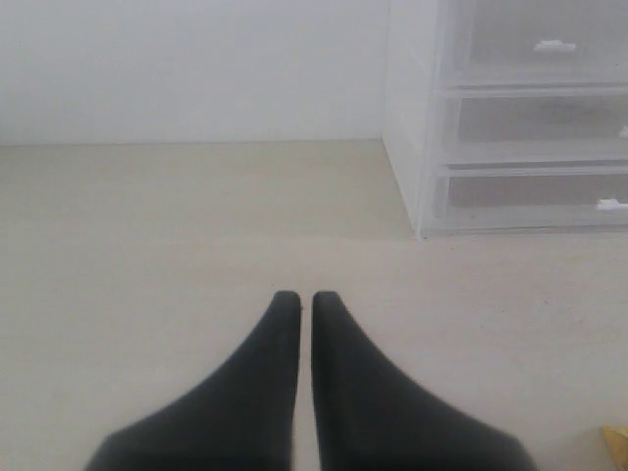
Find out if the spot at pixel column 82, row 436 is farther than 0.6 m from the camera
No
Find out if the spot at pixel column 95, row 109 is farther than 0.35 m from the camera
Yes
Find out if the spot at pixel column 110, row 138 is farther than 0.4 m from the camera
Yes
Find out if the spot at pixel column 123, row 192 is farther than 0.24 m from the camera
Yes
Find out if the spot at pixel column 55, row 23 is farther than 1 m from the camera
No
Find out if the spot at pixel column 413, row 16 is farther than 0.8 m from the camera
No
